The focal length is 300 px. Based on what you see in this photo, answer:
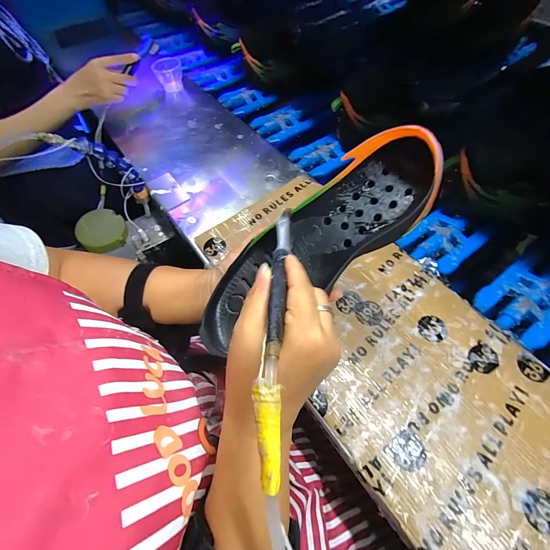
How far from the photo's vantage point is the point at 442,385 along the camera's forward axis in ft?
1.108

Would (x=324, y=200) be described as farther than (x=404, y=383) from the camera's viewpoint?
No

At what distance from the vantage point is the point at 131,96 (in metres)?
0.674

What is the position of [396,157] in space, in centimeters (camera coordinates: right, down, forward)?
(10.9, -10.6, 27.5)

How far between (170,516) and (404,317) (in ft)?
1.037

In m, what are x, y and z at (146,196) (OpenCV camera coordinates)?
(-0.227, -0.138, 0.541)

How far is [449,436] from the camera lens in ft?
1.025

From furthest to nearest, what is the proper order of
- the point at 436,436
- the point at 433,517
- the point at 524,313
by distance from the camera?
the point at 524,313
the point at 436,436
the point at 433,517

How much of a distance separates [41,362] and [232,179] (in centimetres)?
44.5

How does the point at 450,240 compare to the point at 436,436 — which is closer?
the point at 436,436

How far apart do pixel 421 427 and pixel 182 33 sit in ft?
3.885

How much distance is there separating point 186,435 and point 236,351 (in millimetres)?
71

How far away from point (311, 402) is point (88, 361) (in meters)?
0.232

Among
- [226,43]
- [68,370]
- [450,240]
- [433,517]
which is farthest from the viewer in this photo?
[226,43]

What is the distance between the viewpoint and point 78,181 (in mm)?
760

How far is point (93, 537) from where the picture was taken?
139 millimetres

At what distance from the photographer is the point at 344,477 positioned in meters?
0.431

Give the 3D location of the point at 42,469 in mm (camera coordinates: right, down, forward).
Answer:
(-107, 89, 140)

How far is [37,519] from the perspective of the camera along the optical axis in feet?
0.422

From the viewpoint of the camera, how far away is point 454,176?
48.0 cm

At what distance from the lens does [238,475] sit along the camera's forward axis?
0.186 m

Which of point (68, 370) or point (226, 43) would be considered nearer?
point (68, 370)

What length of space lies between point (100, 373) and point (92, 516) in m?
0.072
